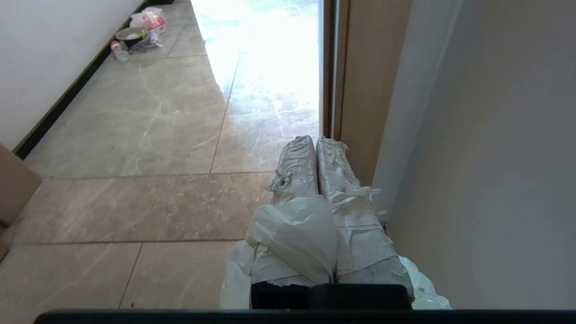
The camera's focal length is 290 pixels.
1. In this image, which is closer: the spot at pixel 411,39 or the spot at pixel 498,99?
spot at pixel 498,99
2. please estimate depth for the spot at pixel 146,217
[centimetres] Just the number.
91.3
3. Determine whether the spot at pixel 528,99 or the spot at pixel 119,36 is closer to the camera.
spot at pixel 528,99
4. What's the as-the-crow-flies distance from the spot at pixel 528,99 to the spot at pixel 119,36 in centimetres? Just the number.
188.1
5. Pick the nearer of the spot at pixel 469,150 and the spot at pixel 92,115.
spot at pixel 469,150
